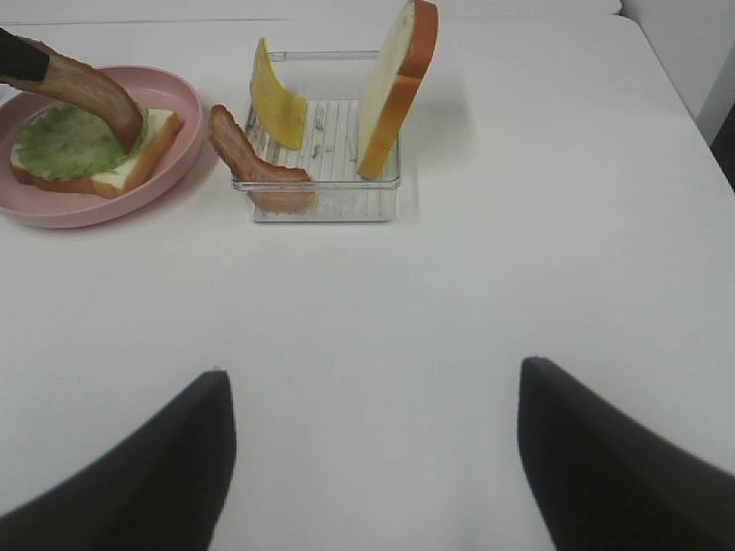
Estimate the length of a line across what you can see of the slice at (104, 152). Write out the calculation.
True size ≈ 12.6 cm
Edges: (12, 149), (162, 154)
Apparent size = sqrt((162 - 12)^2 + (154 - 149)^2) = 150 px
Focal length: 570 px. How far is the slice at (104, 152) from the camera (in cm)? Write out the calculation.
Distance = focal length * true size / apparent size = 570 * 12.6 / 150 = 47.9 cm
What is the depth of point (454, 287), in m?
0.425
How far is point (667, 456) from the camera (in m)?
0.081
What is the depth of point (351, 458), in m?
0.347
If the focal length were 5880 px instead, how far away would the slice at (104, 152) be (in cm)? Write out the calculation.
Distance = focal length * true size / apparent size = 5880 * 12.6 / 150 = 493.9 cm
